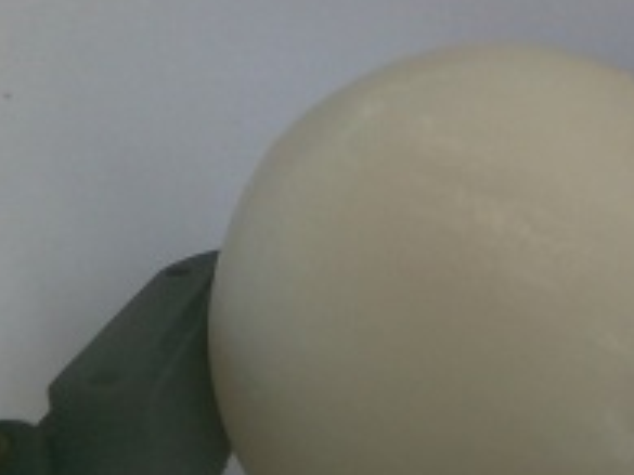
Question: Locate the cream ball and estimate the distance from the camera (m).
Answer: x=499, y=333, 0.065 metres

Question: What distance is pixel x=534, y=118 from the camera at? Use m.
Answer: Approximately 0.068 metres.

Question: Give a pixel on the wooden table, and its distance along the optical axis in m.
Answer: Not in frame.

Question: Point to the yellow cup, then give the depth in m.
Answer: No yellow cup visible.

